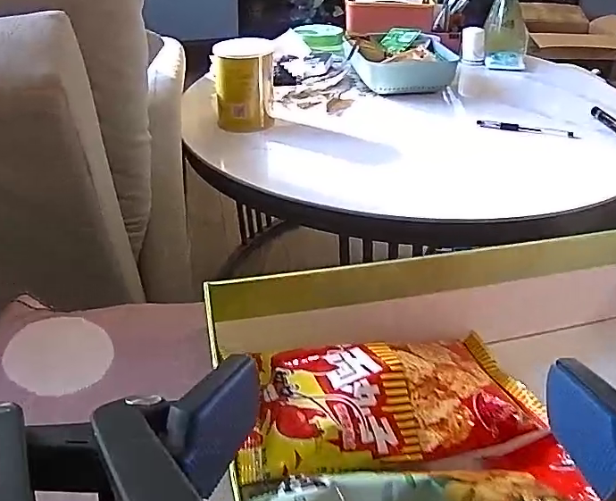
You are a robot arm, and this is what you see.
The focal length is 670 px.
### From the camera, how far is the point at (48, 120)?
It's roughly 15.7 inches from the lens.

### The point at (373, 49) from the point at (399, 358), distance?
roughly 33.4 inches

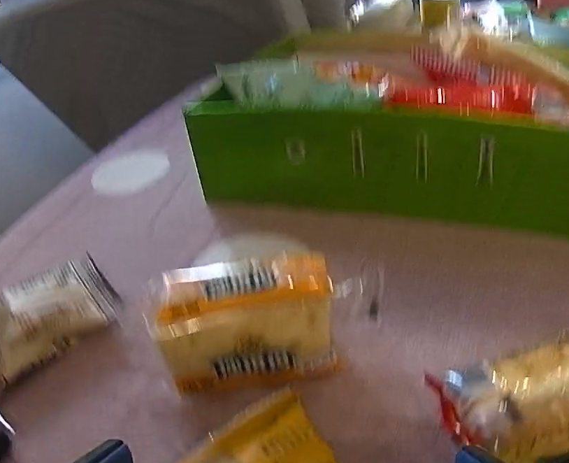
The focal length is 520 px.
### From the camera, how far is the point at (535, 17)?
It's roughly 38.8 inches from the lens.

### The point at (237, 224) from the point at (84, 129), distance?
roughly 30.8 inches

